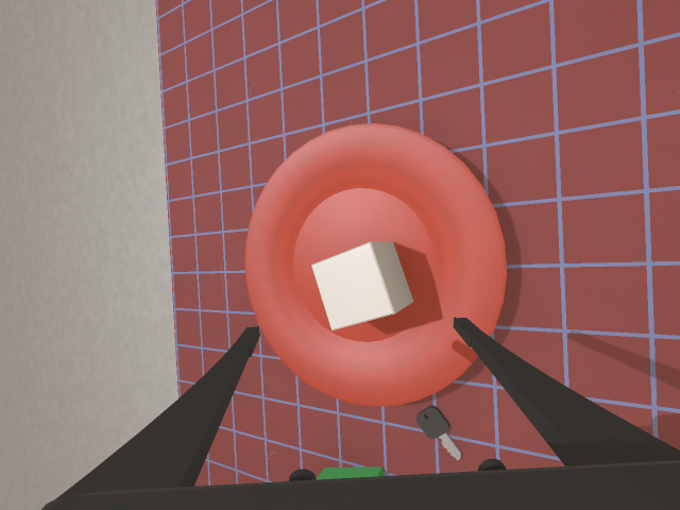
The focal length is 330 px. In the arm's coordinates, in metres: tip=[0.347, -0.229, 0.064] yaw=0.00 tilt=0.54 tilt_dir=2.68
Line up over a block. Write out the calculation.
Block: at (362, 284)
Where the gripper would land: (417, 292)
Offset right in the image ≈ -0.025 m
Offset up in the image ≈ 0.012 m
Image right, in the arm's axes = (cos(yaw), sin(yaw)) = (cos(0.00), sin(0.00)) = (1.000, 0.000)
Image up, in the arm's axes = (-sin(yaw), cos(yaw)) = (0.000, 1.000)
Move = offset right × image right + offset up × image up = -0.025 × (1.000, 0.000) + 0.012 × (0.000, 1.000) = (-0.025, 0.012) m
New position = tip + move = (0.347, -0.229) + (-0.025, 0.012) = (0.322, -0.217) m
Distance to move = √((-0.025)² + 0.012²) = 0.028 m
Lined up before the move (within 0.02 m)? 0.028 ≥ 0.02, so no
